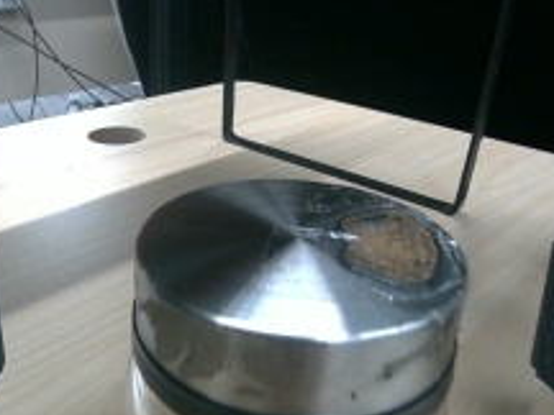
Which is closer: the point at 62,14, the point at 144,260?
The point at 144,260.

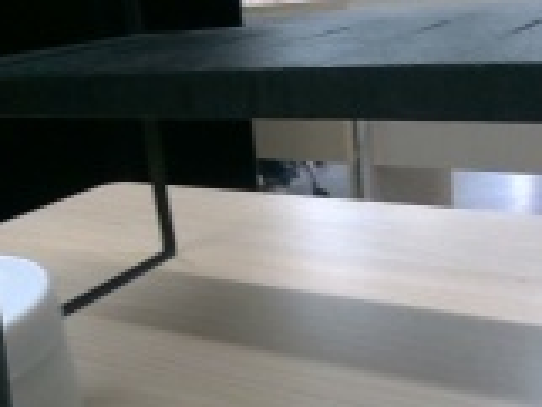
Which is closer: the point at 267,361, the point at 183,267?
The point at 267,361.

